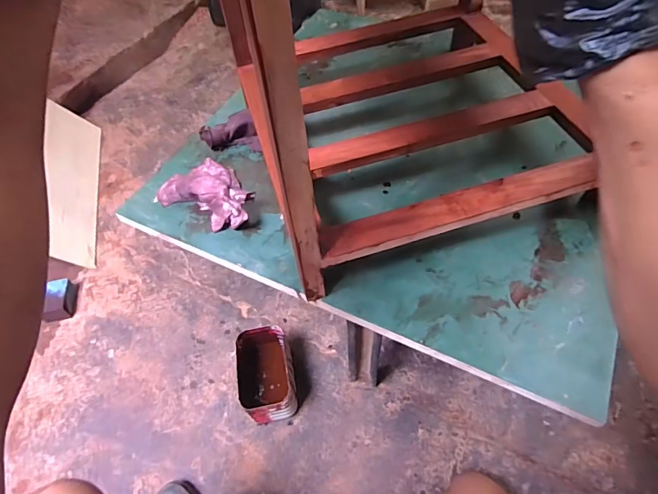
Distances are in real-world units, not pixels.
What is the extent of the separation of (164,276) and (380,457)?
705mm

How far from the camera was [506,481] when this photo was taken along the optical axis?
82.0cm

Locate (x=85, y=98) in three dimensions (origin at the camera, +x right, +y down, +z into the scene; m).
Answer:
(-0.987, -0.600, 1.691)

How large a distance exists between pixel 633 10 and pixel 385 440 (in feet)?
2.75

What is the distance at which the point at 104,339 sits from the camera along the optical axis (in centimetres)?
104.1

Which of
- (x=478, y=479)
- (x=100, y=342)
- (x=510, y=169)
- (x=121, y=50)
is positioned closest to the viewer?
(x=510, y=169)

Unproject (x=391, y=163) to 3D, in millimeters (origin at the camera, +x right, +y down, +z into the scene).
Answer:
(96, -128, 652)

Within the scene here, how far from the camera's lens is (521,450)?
2.745 ft

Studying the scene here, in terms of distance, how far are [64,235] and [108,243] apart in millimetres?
111

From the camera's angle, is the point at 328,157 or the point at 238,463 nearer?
the point at 328,157

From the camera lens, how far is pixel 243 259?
1.876 ft

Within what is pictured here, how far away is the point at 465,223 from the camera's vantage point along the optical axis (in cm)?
48.0

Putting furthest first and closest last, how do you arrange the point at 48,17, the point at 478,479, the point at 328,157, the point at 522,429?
1. the point at 522,429
2. the point at 478,479
3. the point at 328,157
4. the point at 48,17

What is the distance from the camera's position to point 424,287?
0.53 meters

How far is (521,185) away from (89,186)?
126.8 centimetres

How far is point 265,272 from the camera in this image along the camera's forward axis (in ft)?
1.83

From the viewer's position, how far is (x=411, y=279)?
535 millimetres

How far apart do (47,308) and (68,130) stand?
57.3 cm

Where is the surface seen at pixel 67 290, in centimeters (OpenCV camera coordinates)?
(-68.0, 11.2, 109.0)

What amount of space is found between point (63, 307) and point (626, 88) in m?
1.22

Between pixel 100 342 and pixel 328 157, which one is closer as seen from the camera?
pixel 328 157

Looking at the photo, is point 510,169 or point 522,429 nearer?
point 510,169

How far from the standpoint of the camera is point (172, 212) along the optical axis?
2.060 ft
